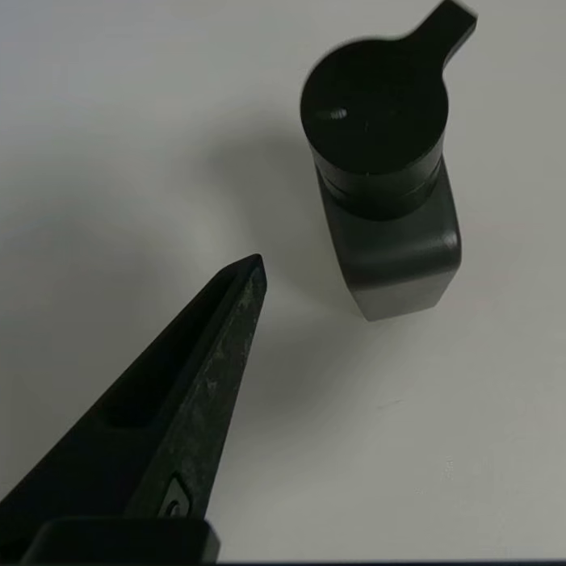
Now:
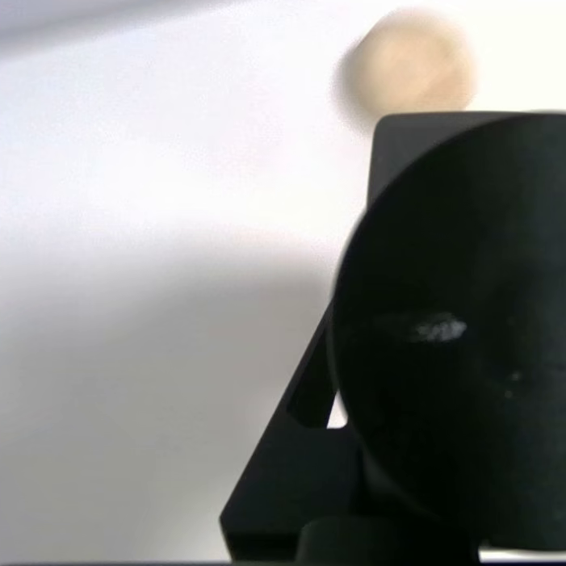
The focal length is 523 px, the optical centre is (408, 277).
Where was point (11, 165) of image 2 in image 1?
out of view
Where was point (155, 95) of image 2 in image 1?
out of view
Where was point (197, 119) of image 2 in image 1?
out of view
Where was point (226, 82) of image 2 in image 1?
out of view
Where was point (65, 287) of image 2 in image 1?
[251, 26]
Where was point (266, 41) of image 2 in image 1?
out of view
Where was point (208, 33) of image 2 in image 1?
out of view
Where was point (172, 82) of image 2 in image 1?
out of view
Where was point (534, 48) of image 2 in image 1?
out of view
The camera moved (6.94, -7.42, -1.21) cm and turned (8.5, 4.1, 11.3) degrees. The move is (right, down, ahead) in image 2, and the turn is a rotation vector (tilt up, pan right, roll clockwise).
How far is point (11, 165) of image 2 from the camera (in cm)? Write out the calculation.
Match in image 1: out of view, so can't triangulate
Depth by eye ≈ 30.4 cm
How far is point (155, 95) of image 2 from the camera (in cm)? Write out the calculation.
Match in image 1: out of view, so can't triangulate
Depth by eye ≈ 32.3 cm
